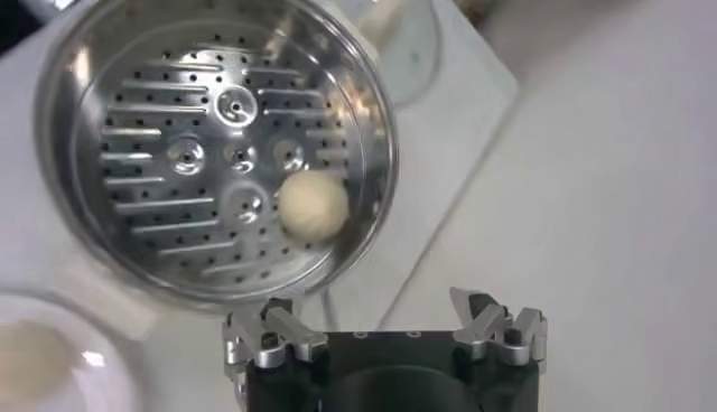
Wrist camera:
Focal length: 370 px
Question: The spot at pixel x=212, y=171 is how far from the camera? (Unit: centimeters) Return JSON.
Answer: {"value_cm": 37.0}

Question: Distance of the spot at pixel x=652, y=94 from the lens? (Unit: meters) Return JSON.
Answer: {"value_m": 0.479}

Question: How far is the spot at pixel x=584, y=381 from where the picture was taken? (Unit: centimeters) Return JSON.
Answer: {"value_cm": 31.0}

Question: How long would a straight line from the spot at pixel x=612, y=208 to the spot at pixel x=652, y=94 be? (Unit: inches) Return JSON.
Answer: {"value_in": 7.7}

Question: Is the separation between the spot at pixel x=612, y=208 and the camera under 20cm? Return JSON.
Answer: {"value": false}

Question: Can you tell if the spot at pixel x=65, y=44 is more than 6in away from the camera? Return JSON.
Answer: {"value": true}

